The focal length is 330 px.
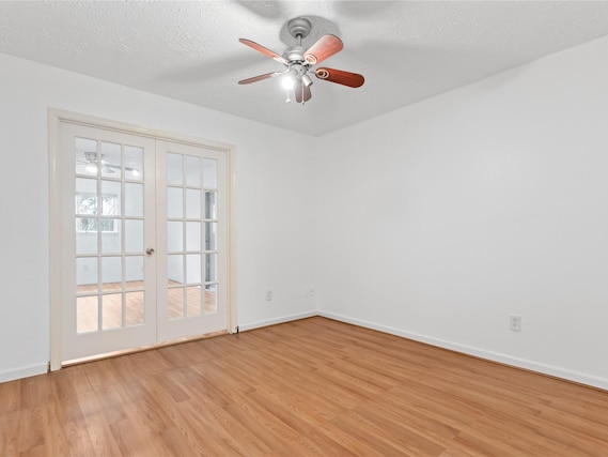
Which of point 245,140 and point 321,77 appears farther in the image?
point 245,140

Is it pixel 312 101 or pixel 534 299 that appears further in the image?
pixel 312 101

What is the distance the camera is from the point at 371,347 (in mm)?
3232

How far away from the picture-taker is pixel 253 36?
2.30 m

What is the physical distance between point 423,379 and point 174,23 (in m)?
3.07

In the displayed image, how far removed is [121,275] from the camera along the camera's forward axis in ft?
10.1

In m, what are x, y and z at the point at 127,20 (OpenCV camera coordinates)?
(-1.13, -1.34, 2.12)

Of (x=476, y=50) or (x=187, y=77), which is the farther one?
(x=187, y=77)

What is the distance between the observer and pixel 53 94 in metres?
2.72

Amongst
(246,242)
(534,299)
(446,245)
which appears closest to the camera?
(534,299)

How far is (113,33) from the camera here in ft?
7.43

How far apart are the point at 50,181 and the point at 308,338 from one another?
2756mm

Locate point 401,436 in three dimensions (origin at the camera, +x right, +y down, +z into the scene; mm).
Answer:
(536, 1140, 1793)

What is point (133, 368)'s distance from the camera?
8.94ft

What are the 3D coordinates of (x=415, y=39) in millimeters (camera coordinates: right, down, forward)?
(791, -1342, 2313)

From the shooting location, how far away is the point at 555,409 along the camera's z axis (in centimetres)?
203

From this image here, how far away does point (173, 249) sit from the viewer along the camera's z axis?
3.43 m

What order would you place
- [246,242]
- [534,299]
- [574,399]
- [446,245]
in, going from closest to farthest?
[574,399] → [534,299] → [446,245] → [246,242]

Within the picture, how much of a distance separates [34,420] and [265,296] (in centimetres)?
237

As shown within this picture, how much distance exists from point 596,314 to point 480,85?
6.81 ft

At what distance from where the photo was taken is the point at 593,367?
7.64ft

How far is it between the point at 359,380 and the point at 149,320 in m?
2.11

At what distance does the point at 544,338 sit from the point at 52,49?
14.3 feet
